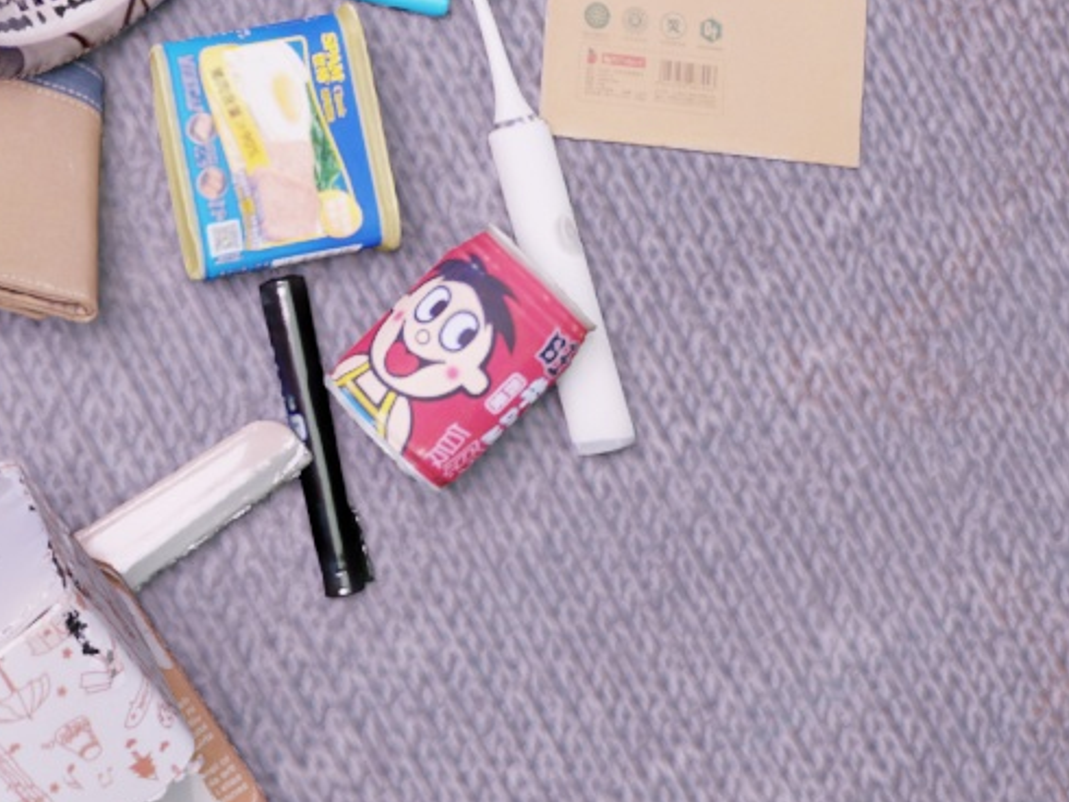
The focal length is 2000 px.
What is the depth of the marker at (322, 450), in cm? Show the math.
Edge pixels: (280, 276), (351, 594)
Actual size parallel to the image plane ≈ 13.3 cm
Apparent size = √((351 − 280)² + (594 − 276)²) = 326 px
Distance from the camera = focal length × actual size / apparent size = 2000 × 13.3 / 326 = 81.6 cm
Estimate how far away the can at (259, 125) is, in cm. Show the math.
Edge pixels: (247, 27), (294, 264)
Actual size parallel to the image plane ≈ 9.8 cm
Apparent size = √((294 − 247)² + (264 − 27)²) = 242 px
Distance from the camera = focal length × actual size / apparent size = 2000 × 9.8 / 242 = 81.0 cm
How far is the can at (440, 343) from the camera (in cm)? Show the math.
Edge pixels: (373, 442), (540, 277)
Actual size parallel to the image plane ≈ 9.4 cm
Apparent size = √((540 − 373)² + (442 − 277)²) = 235 px
Distance from the camera = focal length × actual size / apparent size = 2000 × 9.4 / 235 = 80.0 cm
